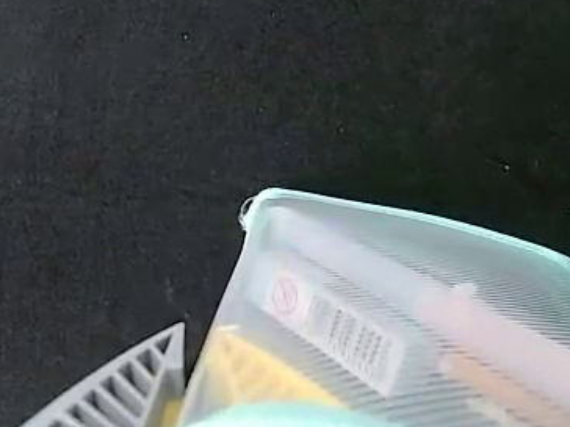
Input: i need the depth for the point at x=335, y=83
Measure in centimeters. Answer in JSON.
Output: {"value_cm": 22.3}
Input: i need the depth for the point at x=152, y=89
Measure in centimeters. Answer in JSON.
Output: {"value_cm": 22.0}
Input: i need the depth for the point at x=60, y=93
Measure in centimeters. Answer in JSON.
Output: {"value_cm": 21.8}
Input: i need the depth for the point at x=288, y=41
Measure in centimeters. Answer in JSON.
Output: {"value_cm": 22.2}
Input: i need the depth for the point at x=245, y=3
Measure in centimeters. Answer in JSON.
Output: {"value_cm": 22.1}
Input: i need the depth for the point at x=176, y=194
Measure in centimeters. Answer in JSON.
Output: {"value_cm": 22.0}
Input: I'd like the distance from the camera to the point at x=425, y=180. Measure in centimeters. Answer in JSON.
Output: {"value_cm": 22.4}
